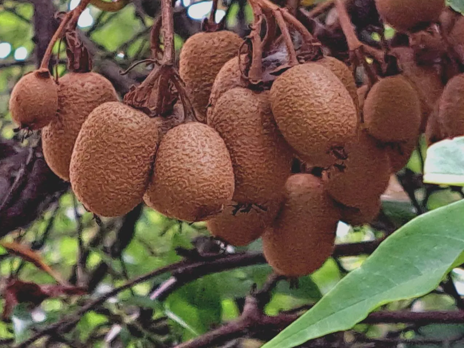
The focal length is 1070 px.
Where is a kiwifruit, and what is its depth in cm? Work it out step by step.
Pixel: (113, 158)
Edge pixels: (99, 214), (126, 105)
Span in the image = √((126 − 99)² + (214 − 105)²) = 112 px
Physical span ≈ 5.7 cm
Distance from the camera = focal length × physical span / span in the image = 1070 × 5.7 / 112 = 54.5 cm
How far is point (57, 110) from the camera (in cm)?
59.3
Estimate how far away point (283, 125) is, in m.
0.541
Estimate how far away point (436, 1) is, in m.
0.609
